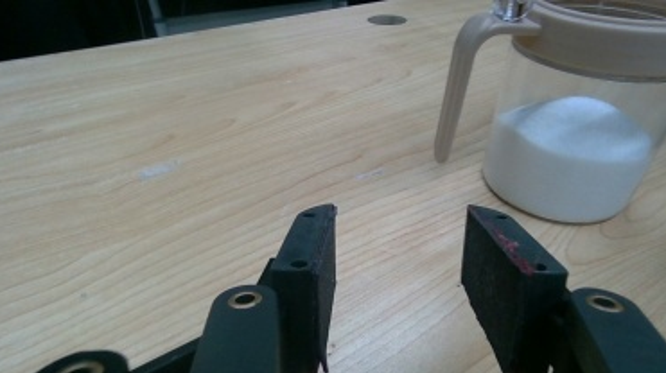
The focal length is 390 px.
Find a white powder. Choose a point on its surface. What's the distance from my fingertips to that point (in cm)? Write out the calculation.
Where the fingertips would meet: pixel (396, 241), depth: about 11.4 cm
White powder: pixel (568, 160), depth: about 17.8 cm
Forward = object depth - fingertip depth = 17.8 - 11.4 = 6.4 cm
Right of the fingertips: about 8.4 cm
Down from the fingertips: about -3.3 cm
Total distance = sqrt(forward^2 + right^2 + down^2) = sqrt(6.4^2 + 8.4^2 + (-3.3)^2) = 11.1 cm
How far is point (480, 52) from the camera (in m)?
0.393
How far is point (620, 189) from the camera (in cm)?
18.6
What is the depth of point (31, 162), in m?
0.238
